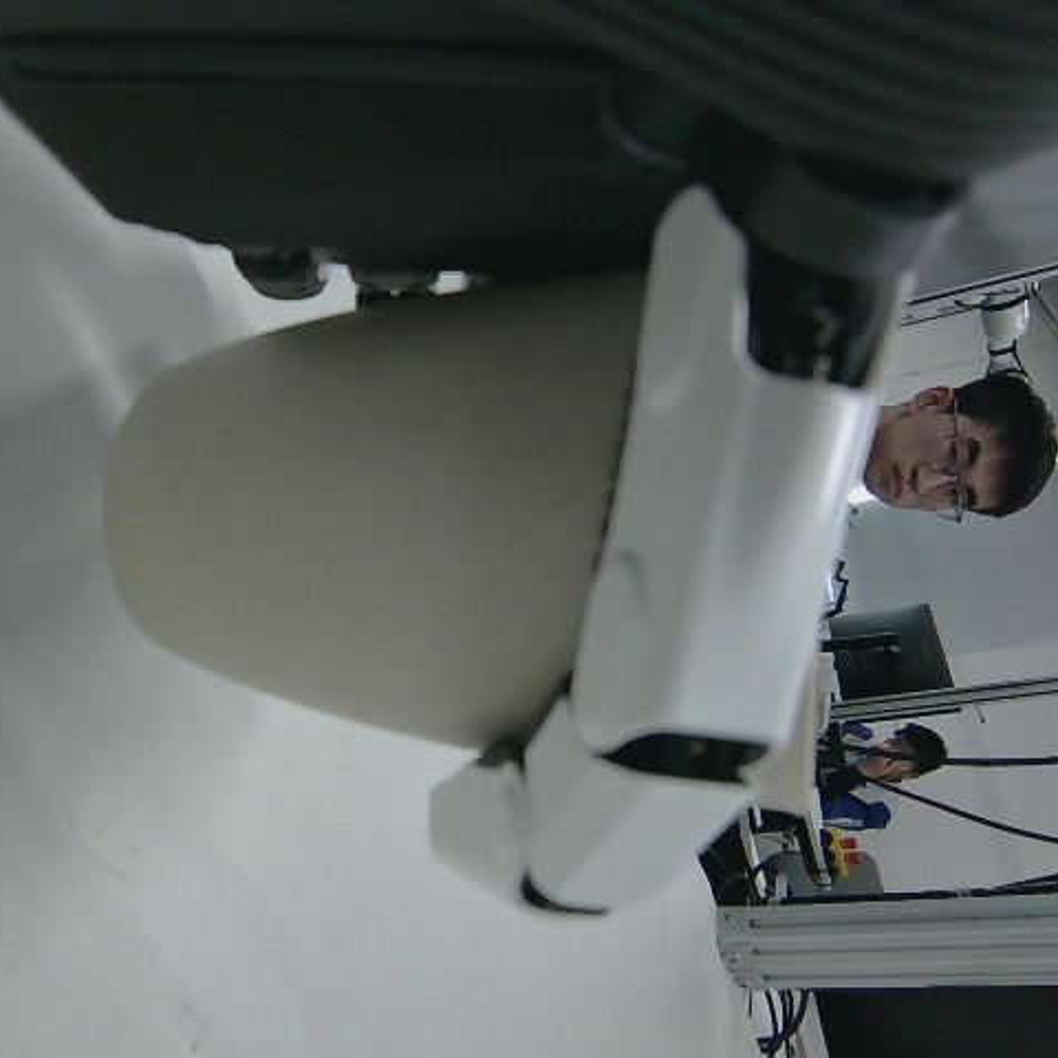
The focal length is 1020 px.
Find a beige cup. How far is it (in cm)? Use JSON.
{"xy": [369, 530], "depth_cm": 11.5}
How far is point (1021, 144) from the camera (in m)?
0.061
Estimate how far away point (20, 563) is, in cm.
19.8
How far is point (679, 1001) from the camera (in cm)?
62.5
